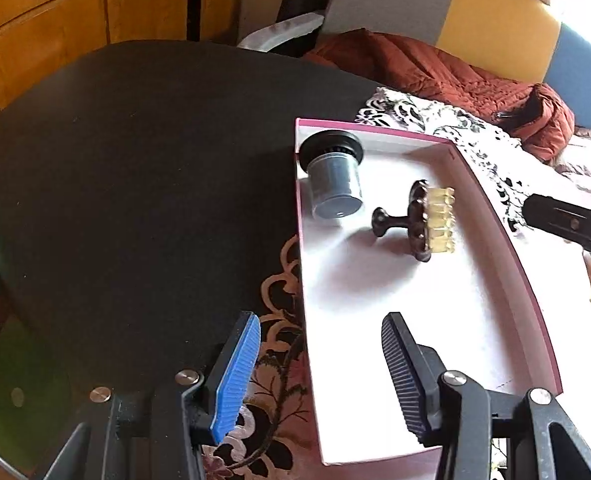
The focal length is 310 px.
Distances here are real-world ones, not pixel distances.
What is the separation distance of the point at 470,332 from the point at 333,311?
0.111 meters

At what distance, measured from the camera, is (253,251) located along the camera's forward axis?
23.1 centimetres

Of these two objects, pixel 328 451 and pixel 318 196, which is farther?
pixel 318 196

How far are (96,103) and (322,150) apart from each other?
0.361m

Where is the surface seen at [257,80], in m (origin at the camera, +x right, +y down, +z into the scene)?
(-0.060, -0.236, 0.411)

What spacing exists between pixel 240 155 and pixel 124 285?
169 mm

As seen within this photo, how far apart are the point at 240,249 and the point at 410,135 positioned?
22.5cm

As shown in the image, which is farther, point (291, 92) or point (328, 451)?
point (291, 92)

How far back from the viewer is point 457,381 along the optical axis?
70mm

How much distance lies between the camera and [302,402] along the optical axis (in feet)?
0.546

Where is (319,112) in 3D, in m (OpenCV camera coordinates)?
(0.029, -0.164, 0.369)

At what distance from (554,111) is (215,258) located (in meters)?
0.864

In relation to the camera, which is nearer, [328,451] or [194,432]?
[194,432]

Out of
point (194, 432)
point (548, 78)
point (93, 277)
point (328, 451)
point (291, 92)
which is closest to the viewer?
point (194, 432)

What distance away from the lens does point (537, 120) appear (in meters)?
0.530

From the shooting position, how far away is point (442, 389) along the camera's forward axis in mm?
70

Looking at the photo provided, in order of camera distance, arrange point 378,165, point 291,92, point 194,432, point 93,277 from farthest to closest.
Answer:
point 291,92 → point 378,165 → point 93,277 → point 194,432

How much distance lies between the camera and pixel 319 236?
242mm

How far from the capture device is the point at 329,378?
0.176 m

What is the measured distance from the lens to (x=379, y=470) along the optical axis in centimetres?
14.2

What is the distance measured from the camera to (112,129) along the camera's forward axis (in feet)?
1.026

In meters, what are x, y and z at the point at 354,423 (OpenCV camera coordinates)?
(0.034, 0.111, 0.159)

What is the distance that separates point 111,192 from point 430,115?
0.419 meters
